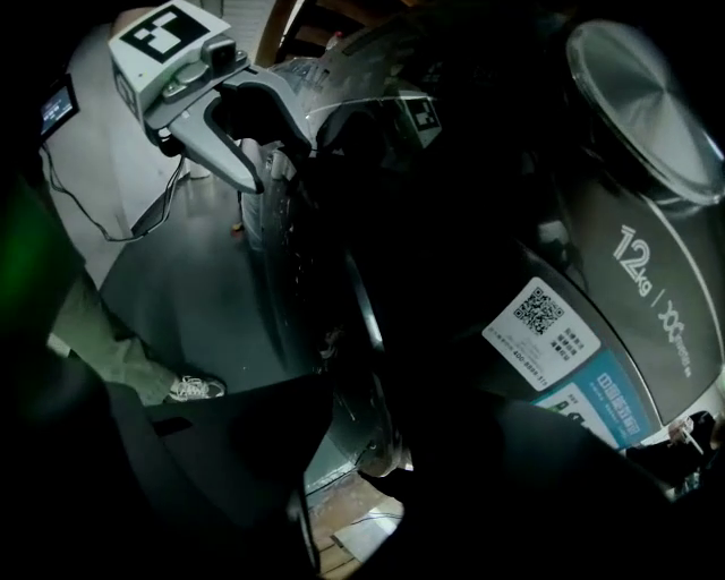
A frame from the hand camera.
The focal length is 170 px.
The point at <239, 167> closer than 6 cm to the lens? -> No.
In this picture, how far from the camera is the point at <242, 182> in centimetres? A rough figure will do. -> 10
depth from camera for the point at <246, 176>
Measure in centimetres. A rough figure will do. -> 10
